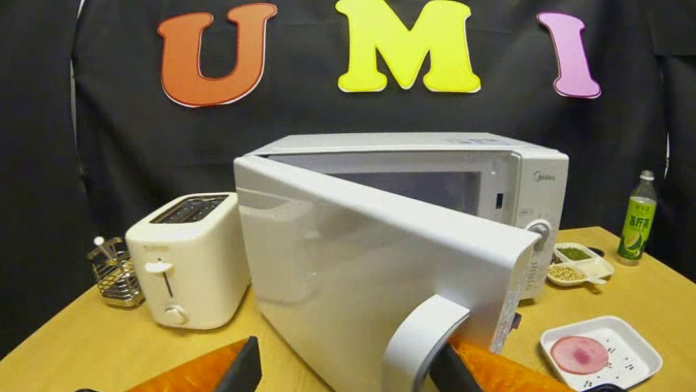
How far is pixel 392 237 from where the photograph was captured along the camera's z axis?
159mm

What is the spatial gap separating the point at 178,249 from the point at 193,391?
0.286m

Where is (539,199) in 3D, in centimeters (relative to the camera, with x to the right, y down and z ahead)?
(22.9, 0.3, 34.6)

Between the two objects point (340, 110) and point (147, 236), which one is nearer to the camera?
point (147, 236)

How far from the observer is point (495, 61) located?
70.2 cm

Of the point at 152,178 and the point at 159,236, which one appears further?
the point at 152,178

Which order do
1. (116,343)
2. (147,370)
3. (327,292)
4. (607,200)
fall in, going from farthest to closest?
1. (607,200)
2. (116,343)
3. (147,370)
4. (327,292)

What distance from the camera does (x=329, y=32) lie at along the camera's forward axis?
679 millimetres

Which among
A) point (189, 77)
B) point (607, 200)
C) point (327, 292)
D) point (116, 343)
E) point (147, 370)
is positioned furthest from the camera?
point (607, 200)

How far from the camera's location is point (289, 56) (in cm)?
68.5

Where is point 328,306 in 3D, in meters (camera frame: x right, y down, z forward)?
(-0.015, 0.092, 0.228)

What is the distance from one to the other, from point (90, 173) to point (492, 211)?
90.0cm

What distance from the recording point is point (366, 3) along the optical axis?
0.665m

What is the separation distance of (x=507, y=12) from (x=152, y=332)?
3.491ft

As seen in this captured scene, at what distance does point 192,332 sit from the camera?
36.3 centimetres

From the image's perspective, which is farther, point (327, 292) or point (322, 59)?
point (322, 59)

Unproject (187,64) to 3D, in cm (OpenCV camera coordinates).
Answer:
(-38.2, -35.6, 66.0)

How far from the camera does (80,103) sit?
0.617 m

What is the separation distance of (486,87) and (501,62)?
93mm

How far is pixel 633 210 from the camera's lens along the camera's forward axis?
43.2cm

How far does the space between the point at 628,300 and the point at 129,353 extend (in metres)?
0.712

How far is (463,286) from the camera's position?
129 mm

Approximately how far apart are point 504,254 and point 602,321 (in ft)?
1.166
